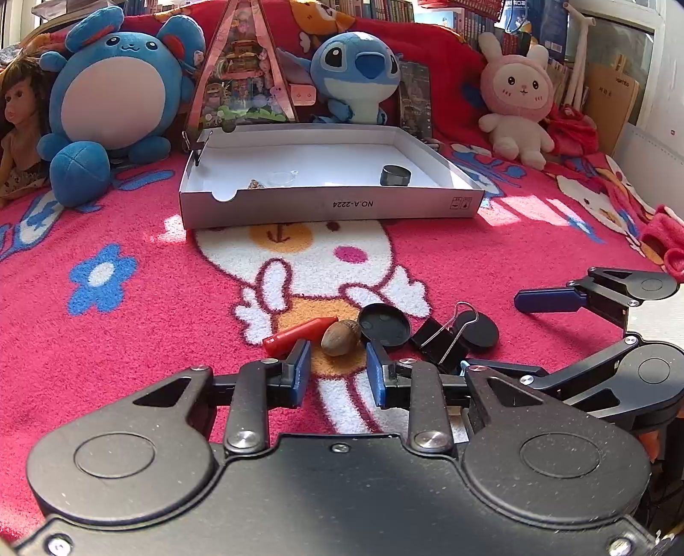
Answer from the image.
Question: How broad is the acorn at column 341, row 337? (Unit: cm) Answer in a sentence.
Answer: From the image, the width of the acorn at column 341, row 337 is estimated at 1.8 centimetres.

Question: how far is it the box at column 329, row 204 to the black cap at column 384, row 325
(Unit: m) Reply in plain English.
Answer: Straight-line distance, the box at column 329, row 204 to the black cap at column 384, row 325: 0.125 metres.

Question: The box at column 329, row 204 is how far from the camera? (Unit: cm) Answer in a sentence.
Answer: The distance between the lens and the box at column 329, row 204 is 27.1 centimetres.

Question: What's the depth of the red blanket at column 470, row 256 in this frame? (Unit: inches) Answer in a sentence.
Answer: In camera coordinates, the red blanket at column 470, row 256 has a depth of 10.7 inches.

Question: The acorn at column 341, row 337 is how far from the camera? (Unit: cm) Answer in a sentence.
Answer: Looking through the camera, the acorn at column 341, row 337 is about 16.9 centimetres away.

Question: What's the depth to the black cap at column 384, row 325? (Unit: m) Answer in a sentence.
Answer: The estimated depth of the black cap at column 384, row 325 from the camera is 0.191 metres.

